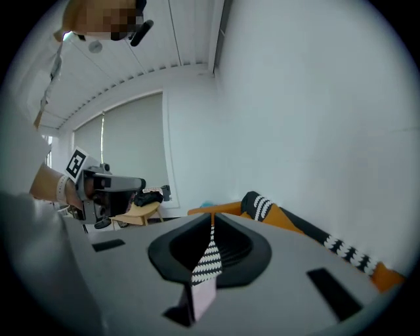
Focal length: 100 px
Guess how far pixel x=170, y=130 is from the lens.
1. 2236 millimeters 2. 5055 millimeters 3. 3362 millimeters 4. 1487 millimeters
4
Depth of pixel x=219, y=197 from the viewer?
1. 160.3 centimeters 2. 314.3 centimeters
1
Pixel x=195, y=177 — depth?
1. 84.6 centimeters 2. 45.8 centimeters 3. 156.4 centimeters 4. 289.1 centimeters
3
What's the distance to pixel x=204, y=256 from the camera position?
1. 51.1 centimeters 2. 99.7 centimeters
1
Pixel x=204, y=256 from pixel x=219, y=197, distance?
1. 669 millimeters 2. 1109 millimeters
2
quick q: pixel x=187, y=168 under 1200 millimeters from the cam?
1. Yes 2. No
2
